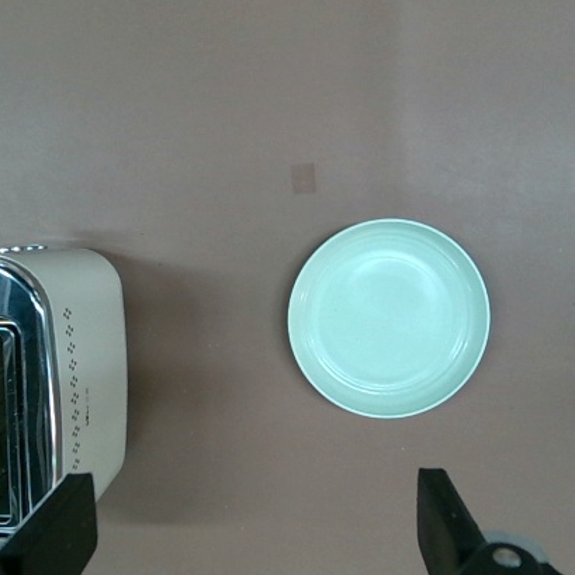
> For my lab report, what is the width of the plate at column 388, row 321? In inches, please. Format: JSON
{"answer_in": 7.9}
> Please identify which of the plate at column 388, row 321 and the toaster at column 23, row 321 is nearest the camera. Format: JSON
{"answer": "toaster"}
